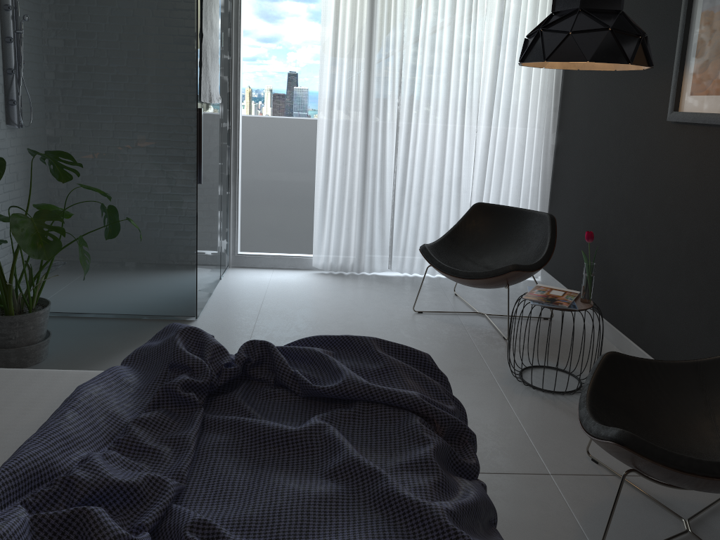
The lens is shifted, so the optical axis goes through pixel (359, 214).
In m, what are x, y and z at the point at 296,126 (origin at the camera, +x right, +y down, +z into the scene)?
(-0.49, -0.68, 4.83)

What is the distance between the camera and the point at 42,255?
2628mm

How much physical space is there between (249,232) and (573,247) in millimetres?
2462

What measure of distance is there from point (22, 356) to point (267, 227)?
2234mm

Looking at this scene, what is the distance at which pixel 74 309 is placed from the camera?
3727mm

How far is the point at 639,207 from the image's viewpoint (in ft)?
11.4

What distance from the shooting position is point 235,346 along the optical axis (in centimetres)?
340

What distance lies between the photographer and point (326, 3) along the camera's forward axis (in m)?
4.54

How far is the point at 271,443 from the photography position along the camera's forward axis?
1.50 metres

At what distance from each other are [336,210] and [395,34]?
1401mm

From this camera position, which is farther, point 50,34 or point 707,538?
point 50,34

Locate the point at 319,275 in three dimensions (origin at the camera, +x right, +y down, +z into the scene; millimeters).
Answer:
(-314, 477, 4829)

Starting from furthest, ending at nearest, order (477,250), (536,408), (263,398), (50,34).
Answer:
(477,250) → (50,34) → (536,408) → (263,398)

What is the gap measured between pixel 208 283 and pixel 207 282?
3 cm

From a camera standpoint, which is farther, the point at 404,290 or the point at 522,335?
the point at 404,290

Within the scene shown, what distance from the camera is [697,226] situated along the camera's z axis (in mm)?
2937

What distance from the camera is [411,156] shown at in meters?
4.80

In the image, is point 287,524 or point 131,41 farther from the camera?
point 131,41

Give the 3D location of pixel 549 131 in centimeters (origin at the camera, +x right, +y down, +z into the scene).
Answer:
(146, -64, 478)

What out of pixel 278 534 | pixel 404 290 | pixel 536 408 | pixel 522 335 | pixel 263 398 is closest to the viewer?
pixel 278 534

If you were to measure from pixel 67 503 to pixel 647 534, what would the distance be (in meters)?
1.81

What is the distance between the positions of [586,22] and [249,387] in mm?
2044

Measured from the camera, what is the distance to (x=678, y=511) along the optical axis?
218 centimetres
